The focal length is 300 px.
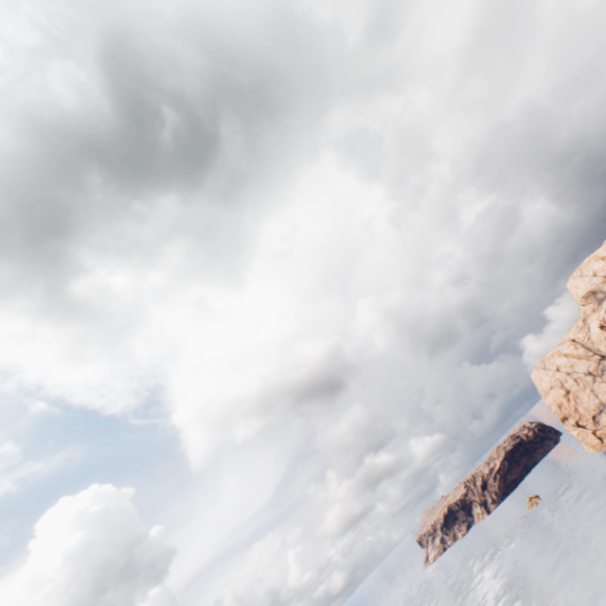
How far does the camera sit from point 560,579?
204 feet

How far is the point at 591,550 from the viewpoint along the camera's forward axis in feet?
200

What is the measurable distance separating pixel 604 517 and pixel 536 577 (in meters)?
20.5

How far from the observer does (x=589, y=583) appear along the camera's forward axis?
54219 millimetres

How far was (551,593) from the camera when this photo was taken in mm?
60688

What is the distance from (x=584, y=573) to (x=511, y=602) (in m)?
22.2

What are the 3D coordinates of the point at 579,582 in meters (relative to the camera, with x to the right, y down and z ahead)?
(51.53, 52.06, 56.38)

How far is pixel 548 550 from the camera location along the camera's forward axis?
74312 mm

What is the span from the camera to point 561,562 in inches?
2603

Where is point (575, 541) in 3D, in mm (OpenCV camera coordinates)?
(61318, 53640, 68250)

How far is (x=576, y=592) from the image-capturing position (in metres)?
55.2

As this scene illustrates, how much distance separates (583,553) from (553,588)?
9.48 m

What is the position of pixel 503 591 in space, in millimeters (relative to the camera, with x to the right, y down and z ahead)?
(50727, 73032, 76750)

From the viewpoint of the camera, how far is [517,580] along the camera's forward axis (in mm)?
75125

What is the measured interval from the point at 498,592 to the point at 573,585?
30.1 m

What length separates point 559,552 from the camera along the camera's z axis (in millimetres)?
70000
